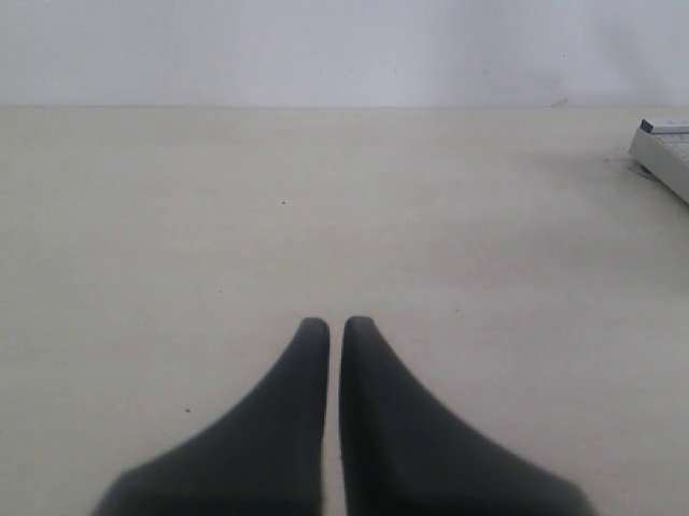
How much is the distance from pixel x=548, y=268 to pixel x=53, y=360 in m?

0.358 m.

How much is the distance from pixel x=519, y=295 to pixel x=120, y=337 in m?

0.281 m.

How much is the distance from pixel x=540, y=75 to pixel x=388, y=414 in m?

0.692 m.

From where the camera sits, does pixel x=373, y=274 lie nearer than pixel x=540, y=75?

Yes.

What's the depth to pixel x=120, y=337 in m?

0.350 m.

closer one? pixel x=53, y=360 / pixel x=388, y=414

Pixel x=388, y=414.

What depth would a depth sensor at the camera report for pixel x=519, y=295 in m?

0.394 m.

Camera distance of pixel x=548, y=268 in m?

0.421 m.

